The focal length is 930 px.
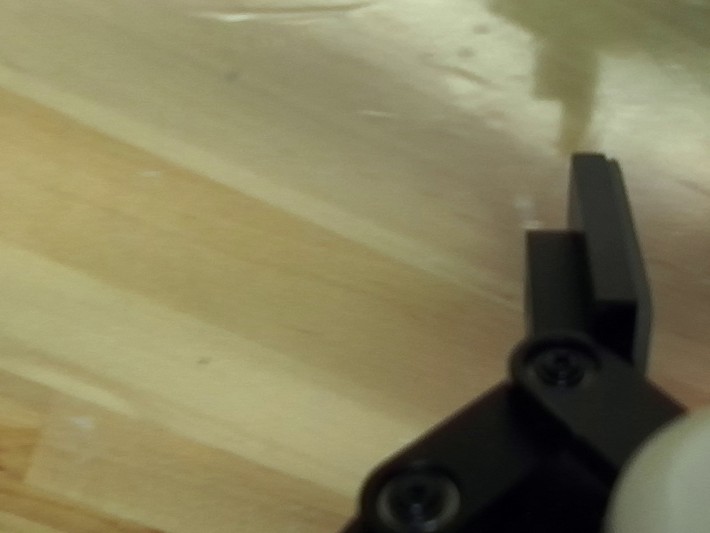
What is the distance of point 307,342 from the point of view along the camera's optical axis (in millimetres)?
206

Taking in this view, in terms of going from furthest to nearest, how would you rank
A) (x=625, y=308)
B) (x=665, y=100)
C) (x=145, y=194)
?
1. (x=145, y=194)
2. (x=665, y=100)
3. (x=625, y=308)

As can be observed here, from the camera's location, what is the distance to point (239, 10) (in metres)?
0.163

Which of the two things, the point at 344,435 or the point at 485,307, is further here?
the point at 344,435

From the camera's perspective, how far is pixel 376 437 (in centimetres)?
21.9

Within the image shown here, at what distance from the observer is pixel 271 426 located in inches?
8.75

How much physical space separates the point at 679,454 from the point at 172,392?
16.3 centimetres

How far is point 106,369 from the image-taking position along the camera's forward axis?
0.220 metres

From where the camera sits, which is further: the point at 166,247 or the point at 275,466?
the point at 275,466

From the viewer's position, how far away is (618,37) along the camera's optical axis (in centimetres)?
15.3

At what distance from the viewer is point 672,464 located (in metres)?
0.072

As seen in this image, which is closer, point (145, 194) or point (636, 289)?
point (636, 289)

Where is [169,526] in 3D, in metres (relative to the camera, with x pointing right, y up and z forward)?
(-0.045, -0.065, 0.249)

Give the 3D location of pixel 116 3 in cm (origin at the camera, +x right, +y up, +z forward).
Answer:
(-4.1, 4.6, 16.7)

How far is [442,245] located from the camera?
185 mm

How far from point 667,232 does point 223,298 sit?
9.3 cm

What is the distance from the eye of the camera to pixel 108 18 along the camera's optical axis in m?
0.169

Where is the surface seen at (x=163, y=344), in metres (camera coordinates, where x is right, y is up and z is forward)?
(-0.041, -0.016, 0.213)

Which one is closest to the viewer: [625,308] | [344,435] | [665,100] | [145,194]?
[625,308]

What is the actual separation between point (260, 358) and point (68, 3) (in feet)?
0.274

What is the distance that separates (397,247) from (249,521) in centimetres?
9.4

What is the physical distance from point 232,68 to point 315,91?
1.5cm

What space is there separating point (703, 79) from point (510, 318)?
0.065 m
